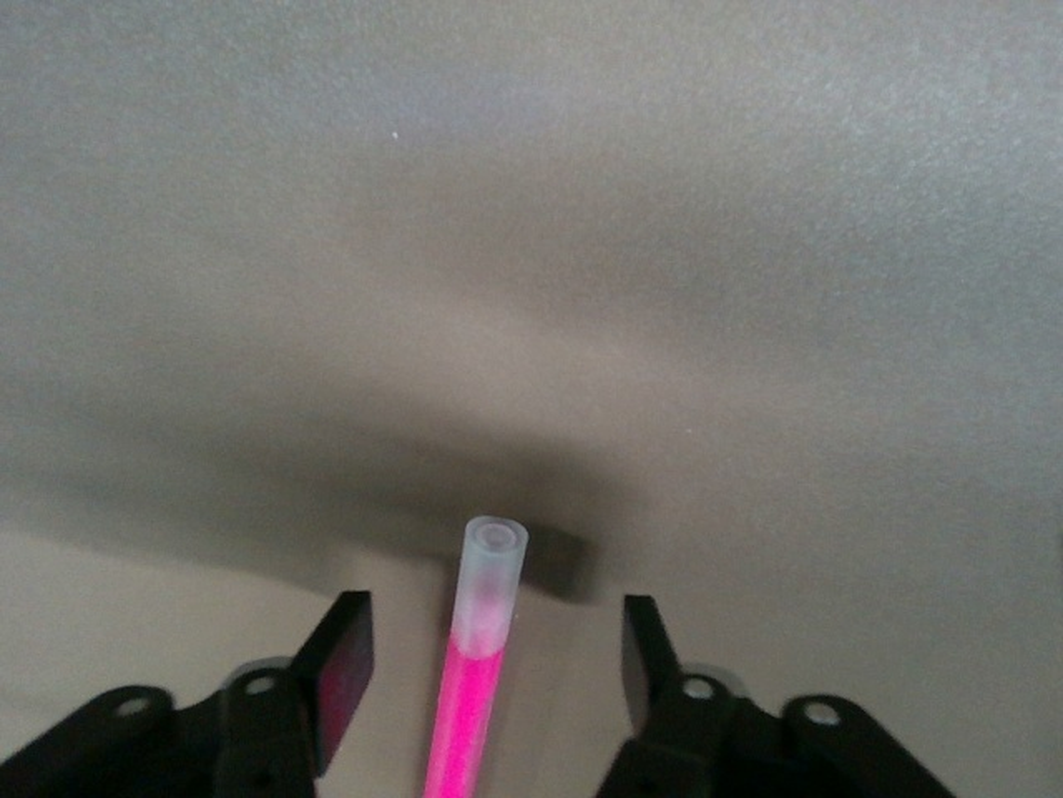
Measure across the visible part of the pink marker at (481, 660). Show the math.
Real size ≈ 1.5 cm
Edge pixels: (447, 655), (501, 664)
Size in the image = √((501 - 447)² + (664 - 655)²) = 55 px
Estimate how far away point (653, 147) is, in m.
0.123
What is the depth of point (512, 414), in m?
0.150
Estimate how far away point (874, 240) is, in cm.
12.9
